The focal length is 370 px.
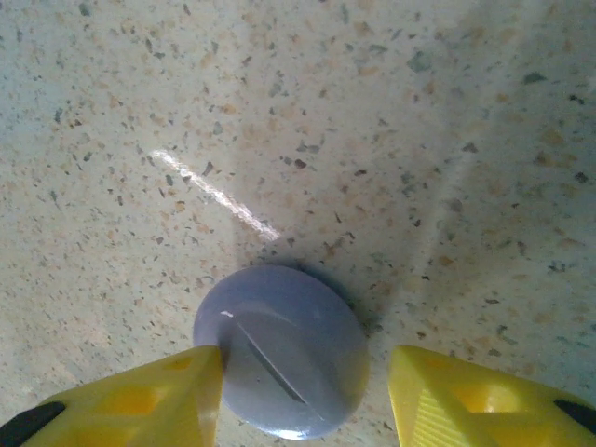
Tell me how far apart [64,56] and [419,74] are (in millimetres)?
103

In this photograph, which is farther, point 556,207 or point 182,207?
point 182,207

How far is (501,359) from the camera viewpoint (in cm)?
8.5

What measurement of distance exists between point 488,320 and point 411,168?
40 mm

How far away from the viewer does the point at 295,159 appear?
0.09 m

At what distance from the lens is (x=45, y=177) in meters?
0.13

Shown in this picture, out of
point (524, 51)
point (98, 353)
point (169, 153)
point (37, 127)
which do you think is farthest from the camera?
point (98, 353)

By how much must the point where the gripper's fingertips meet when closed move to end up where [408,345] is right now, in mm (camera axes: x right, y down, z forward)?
(27, -4, 1)

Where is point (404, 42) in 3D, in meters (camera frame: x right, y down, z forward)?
(0.020, -0.036, 0.070)

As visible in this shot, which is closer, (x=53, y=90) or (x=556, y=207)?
(x=556, y=207)

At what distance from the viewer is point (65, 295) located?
15.6 centimetres

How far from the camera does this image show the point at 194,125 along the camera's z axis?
0.10 metres

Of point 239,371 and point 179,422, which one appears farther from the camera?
point 239,371

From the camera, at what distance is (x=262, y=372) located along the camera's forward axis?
88 mm

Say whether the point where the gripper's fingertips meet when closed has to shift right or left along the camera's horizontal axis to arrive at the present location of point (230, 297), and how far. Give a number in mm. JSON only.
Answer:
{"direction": "left", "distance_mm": 19}

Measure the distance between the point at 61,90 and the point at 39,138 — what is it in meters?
0.02

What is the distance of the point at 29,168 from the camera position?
0.443 feet

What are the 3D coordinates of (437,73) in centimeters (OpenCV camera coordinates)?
(2.7, -3.0, 7.0)

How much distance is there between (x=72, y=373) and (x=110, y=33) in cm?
16.2

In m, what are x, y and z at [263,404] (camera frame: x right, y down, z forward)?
(-0.009, 0.044, 0.090)

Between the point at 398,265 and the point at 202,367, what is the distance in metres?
0.05

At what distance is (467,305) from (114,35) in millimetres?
115

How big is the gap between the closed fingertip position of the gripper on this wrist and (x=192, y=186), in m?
0.06

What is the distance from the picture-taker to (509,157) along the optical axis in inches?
2.76

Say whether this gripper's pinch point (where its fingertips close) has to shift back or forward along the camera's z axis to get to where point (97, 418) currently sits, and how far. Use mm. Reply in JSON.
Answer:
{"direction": "back", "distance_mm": 34}

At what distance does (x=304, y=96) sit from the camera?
82 millimetres

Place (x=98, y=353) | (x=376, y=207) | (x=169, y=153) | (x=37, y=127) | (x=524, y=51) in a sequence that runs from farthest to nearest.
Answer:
(x=98, y=353)
(x=37, y=127)
(x=169, y=153)
(x=376, y=207)
(x=524, y=51)
